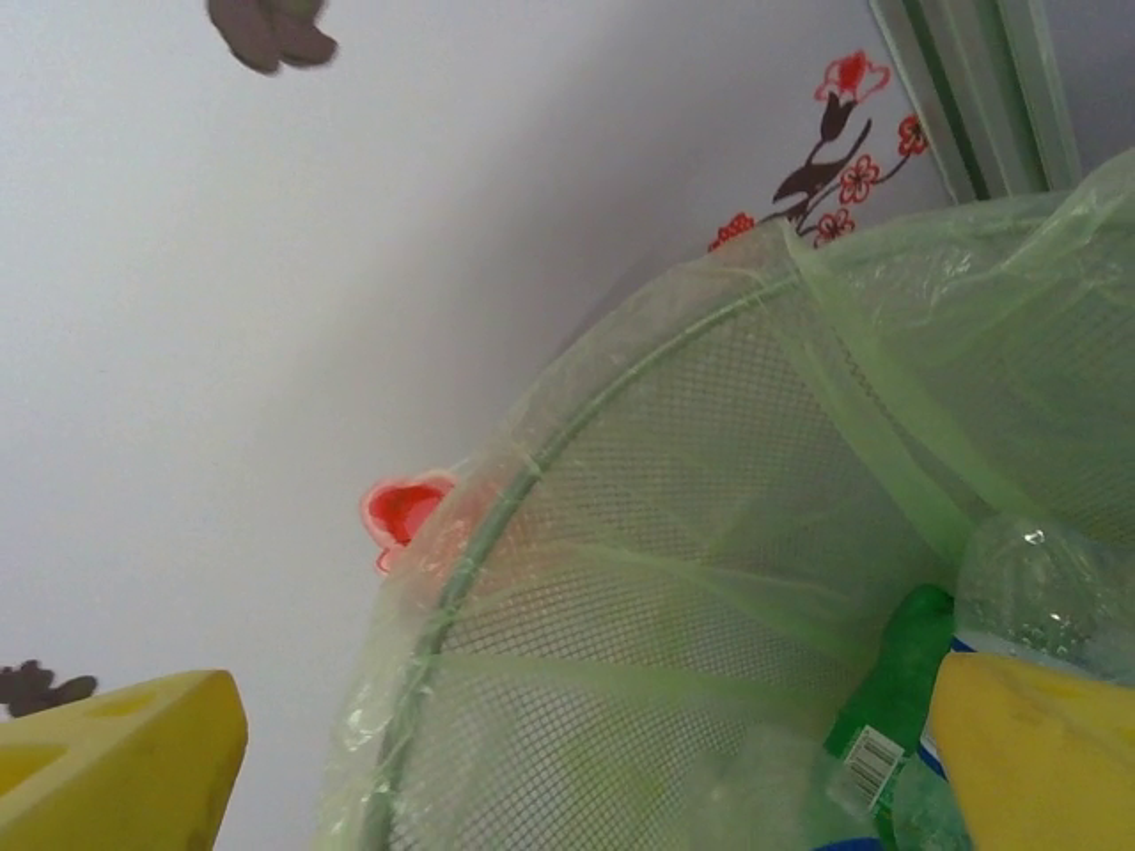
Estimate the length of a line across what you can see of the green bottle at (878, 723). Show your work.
Actual size ≈ 9.2 cm
Opposite edges: (855, 807), (917, 587)
Apparent size = √((917 − 855)² + (807 − 587)²) = 229 px
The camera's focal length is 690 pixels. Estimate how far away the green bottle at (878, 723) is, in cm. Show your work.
Depth = focal length × actual size / apparent size = 690 × 9.2 / 229 = 27.7 cm
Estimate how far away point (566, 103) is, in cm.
22.7
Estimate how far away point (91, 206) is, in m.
0.193
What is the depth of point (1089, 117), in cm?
25.9
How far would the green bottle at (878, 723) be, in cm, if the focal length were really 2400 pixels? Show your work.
Depth = focal length × actual size / apparent size = 2400 × 9.2 / 229 = 96.4 cm
